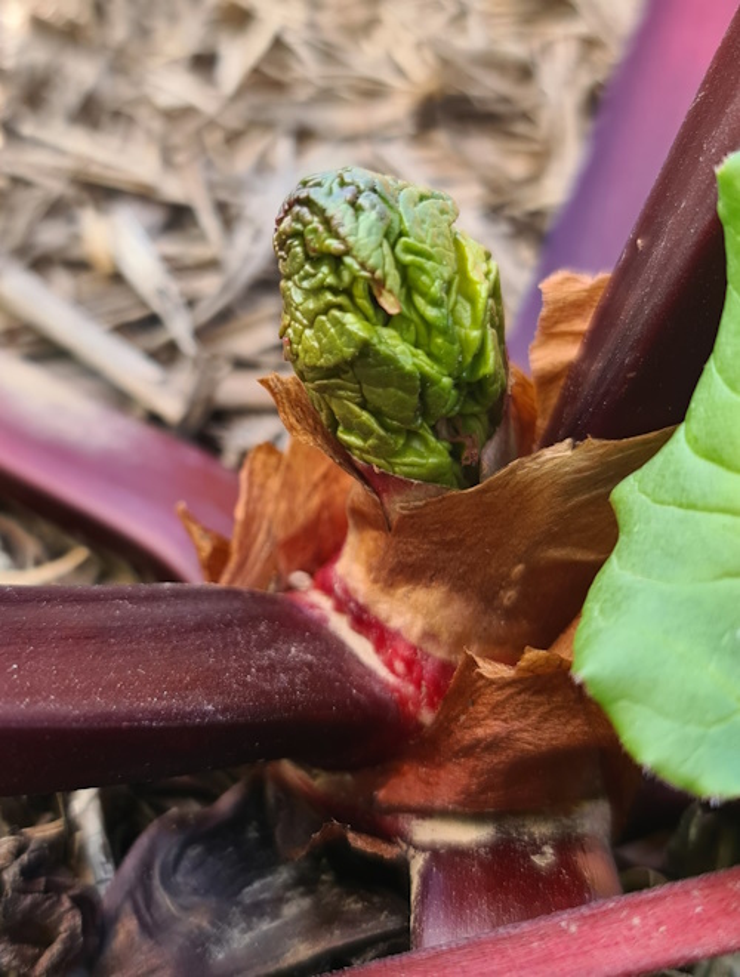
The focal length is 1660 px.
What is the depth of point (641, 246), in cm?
22.9
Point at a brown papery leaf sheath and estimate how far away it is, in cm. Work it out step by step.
Position in the image: (493, 551)
Opposite edges: (366, 604), (665, 438)
Span in pixels = √((665 - 366)² + (604 - 438)²) = 342 px
Actual span ≈ 4.8 cm
Depth = focal length · actual span / span in pixels = 1660 · 4.8 / 342 = 23.3 cm
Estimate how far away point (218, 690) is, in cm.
22.2
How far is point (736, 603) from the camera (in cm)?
18.7
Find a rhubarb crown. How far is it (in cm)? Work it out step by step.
Position in the image: (391, 321)
Opposite edges: (335, 170), (456, 484)
Span in pixels = √((456 - 335)² + (484 - 170)²) = 337 px
Actual span ≈ 4.4 cm
Depth = focal length · actual span / span in pixels = 1660 · 4.4 / 337 = 21.7 cm
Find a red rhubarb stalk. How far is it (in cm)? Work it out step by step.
Position in the image: (505, 869)
Opposite edges: (412, 891), (609, 847)
Span in pixels = √((609 - 412)² + (891 - 847)²) = 202 px
Actual span ≈ 2.8 cm
Depth = focal length · actual span / span in pixels = 1660 · 2.8 / 202 = 23.0 cm
